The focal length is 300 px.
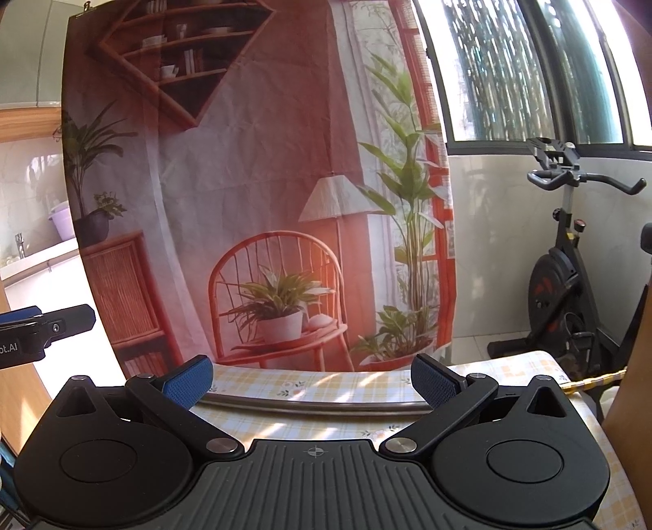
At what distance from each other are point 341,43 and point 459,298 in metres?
1.312

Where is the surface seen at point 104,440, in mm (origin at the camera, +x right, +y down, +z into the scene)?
(-47, 35, 50)

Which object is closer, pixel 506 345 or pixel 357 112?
pixel 357 112

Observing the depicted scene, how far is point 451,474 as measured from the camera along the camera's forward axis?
0.046 metres

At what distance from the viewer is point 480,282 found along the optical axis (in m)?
1.419

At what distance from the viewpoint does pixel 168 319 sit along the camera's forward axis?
0.783 meters

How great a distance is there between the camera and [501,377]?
0.540m

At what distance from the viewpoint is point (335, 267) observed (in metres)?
0.921

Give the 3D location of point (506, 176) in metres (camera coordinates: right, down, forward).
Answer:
(0.961, -0.538, 1.212)

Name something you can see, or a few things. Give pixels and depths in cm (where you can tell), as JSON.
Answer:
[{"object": "wooden panel", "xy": [628, 387]}, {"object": "yellow checked cloth", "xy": [310, 387], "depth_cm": 65.3}, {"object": "exercise bike", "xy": [571, 285], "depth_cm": 84.3}]

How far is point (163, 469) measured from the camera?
4.6 cm

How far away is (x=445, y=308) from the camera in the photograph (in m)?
1.118

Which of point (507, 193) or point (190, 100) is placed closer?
point (190, 100)

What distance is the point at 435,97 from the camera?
2.931ft

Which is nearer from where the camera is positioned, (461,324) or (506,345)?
(506,345)

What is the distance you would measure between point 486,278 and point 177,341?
4.720 feet

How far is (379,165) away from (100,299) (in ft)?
3.006

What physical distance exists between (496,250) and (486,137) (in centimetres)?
60.7
